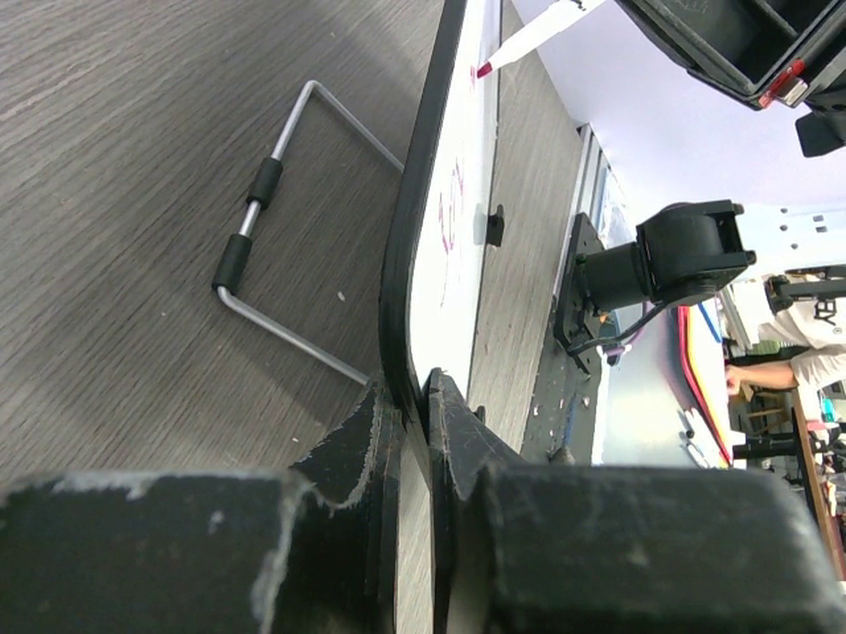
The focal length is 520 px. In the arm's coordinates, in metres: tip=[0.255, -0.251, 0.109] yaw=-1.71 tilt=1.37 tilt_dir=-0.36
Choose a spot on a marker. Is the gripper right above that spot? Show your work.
Marker: at (542, 25)
Where the gripper would land: (234, 427)
Offset right in the picture ≈ 0.024 m
Offset up in the picture ≈ 0.135 m
Picture right, in the arm's axes = (cos(yaw), sin(yaw)) = (cos(-1.71), sin(-1.71)) = (-0.139, -0.990)
Picture up, in the arm's axes = (-sin(yaw), cos(yaw)) = (0.990, -0.139)
Move = offset right * picture right + offset up * picture up = 0.024 * (-0.139, -0.990) + 0.135 * (0.990, -0.139) = (0.130, -0.043) m
Target = tip + move = (0.255, -0.251) + (0.130, -0.043) = (0.385, -0.294) m
Length of the move = sqrt(0.130^2 + (-0.043)^2) = 0.137 m
Lined up (within 0.02 m)? 0.137 >= 0.02, so no
